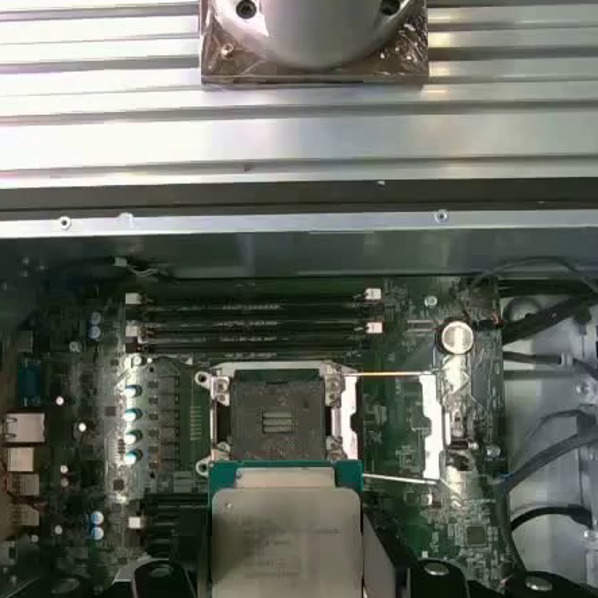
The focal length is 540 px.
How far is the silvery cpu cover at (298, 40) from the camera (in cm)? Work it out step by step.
Real span ≈ 15.6 cm
Edge pixels: (201, 40), (427, 40)
Apparent span = 427 - 201 = 226 px
Depth = focal length × real span / apparent span = 540 × 15.6 / 226 = 37.3 cm
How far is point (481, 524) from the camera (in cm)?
33.0
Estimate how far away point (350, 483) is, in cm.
16.1
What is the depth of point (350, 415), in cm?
32.9
